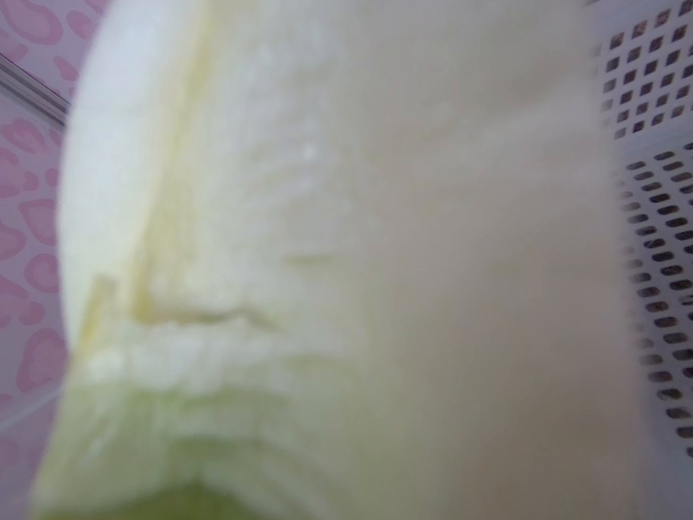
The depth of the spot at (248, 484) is 3.4 inches.
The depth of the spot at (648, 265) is 9.6 inches.
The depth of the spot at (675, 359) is 8.8 inches.
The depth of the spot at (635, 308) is 9.5 inches.
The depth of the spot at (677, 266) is 9.4 inches.
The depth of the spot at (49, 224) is 18.0 inches.
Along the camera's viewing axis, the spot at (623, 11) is 8.0 inches out.
